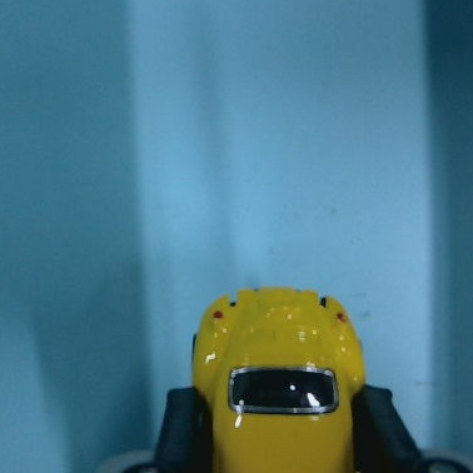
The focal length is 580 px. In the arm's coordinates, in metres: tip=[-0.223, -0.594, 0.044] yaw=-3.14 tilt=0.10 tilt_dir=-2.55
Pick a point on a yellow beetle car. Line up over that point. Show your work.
Yellow beetle car: pixel (277, 356)
Going straight down, the gripper lands at: (278, 426)
Error right in the picture: about -0.002 m
Error up in the picture: about 0.025 m
Picture right, in the arm's axes = (cos(yaw), sin(yaw)) = (cos(-3.14), sin(-3.14)) = (-1.000, -0.002)
Picture up, in the arm's axes = (-sin(yaw), cos(yaw)) = (0.002, -1.000)
Move = error right * picture right + error up * picture up = -0.002 * (-1.000, -0.002) + 0.025 * (0.002, -1.000) = (0.002, -0.025) m
Target = tip + move = (-0.223, -0.594) + (0.002, -0.025) = (-0.221, -0.619) m
Distance to move = sqrt(0.002^2 + (-0.025)^2) = 0.025 m
Already lined up (within 0.02 m)? 0.025 >= 0.02, so no
